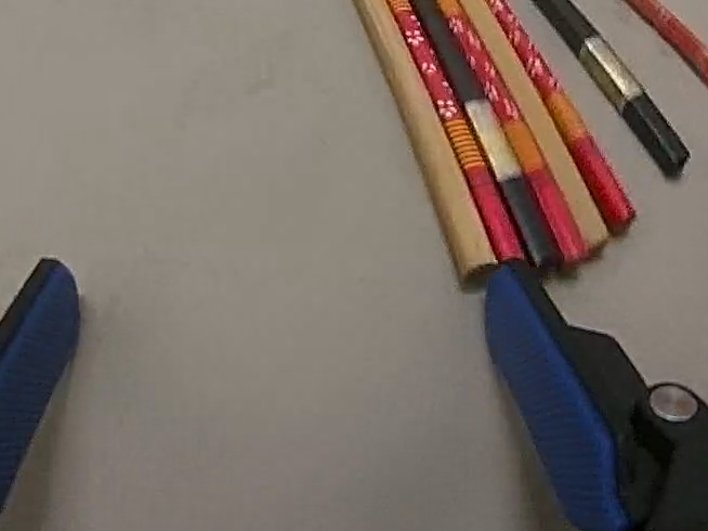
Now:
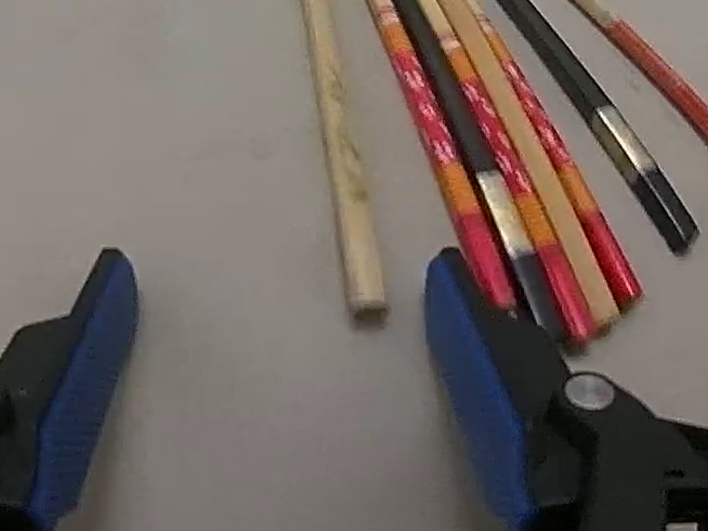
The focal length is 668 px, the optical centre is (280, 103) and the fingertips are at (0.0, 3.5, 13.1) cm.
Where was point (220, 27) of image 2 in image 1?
out of view
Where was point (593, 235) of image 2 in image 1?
[582, 159]
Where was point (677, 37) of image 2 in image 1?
out of view
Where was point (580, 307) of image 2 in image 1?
[570, 228]
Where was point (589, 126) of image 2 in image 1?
[576, 56]
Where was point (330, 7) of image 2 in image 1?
out of view
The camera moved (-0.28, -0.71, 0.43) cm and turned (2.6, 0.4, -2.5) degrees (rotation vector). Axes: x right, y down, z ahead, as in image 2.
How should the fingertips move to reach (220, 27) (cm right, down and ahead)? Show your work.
Match in image 1: out of view, so can't triangulate
Depth ≈ 17.9 cm
Right of the camera = (x - centre x) × depth / focal length = (220 - 280) × 17.9 / 668 = -1.6 cm
Down from the camera = (y - centre y) × depth / focal length = (27 - 103) × 17.9 / 668 = -2.0 cm
Offset = (right, down, depth) - fingertips = (-1.6, -2.0, 17.9) - (0.0, 3.5, 13.1) = (-1.6, -5.5, 4.8) cm
Is that point where the fingertips would close? no
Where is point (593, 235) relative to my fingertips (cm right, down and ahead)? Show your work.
Match in image 1: (582, 159)
Lens distortion: too large to triangulate
Depth ≈ 13.2 cm
Right of the camera ≈ 6.8 cm
Down from the camera ≈ 2.9 cm
Offset = (right, down, depth) - fingertips = (6.8, 2.9, 13.2) - (0.0, 3.5, 13.1) = (6.8, -0.6, 0.1) cm
Is that point where the fingertips would close? no
